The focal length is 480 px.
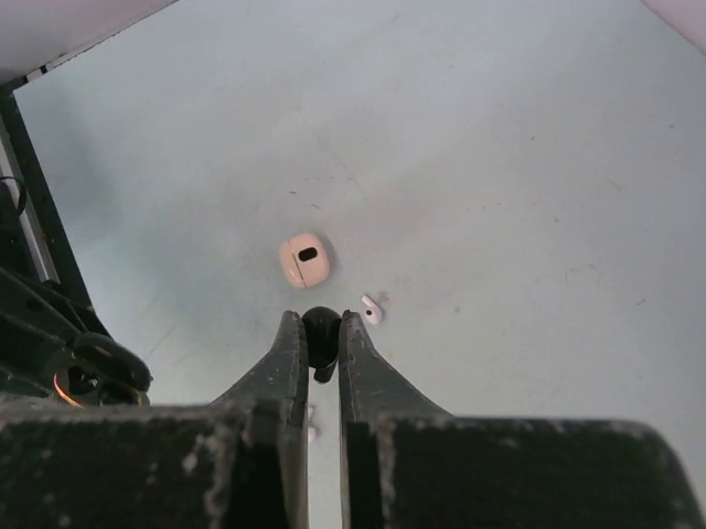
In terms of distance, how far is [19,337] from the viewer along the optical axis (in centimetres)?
25.5

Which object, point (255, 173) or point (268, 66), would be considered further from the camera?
point (268, 66)

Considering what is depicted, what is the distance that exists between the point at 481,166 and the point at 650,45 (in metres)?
0.240

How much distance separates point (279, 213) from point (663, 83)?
17.05 inches

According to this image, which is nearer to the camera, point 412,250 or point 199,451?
point 199,451

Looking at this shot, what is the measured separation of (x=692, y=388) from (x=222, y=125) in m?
0.539

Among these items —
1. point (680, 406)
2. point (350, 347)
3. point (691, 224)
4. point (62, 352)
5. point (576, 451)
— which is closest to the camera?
point (576, 451)

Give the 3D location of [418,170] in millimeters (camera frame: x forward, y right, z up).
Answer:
(512, 69, 101)

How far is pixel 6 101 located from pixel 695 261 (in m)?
0.825

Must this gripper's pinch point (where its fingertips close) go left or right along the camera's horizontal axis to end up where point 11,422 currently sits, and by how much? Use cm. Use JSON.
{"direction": "left", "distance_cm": 1.6}

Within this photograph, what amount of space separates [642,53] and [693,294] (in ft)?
0.905

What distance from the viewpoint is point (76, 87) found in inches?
23.56

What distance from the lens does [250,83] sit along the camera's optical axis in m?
0.572

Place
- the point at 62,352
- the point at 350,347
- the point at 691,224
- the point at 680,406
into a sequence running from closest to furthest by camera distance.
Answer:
the point at 350,347 → the point at 62,352 → the point at 680,406 → the point at 691,224

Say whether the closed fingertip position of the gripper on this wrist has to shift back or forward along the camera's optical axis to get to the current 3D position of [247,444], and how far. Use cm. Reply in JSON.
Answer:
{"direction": "back", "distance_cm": 10.7}

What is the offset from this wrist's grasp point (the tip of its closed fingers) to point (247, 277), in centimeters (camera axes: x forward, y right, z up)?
(33.9, -10.0, 0.5)

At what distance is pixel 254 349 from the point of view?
46.2 cm

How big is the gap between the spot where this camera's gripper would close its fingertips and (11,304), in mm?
207

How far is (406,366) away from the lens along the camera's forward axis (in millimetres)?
445

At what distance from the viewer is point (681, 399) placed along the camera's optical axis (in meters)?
0.417

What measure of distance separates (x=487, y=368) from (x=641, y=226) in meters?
0.207

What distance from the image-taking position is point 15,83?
0.624 meters

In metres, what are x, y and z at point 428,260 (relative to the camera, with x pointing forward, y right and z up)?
(0.477, 0.074, 0.004)

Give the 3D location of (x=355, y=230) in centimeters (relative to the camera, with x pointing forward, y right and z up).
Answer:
(49.5, 0.2, 3.5)

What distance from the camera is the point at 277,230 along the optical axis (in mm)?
503

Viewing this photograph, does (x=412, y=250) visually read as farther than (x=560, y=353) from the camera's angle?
Yes

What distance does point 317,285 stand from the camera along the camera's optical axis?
1.570 feet
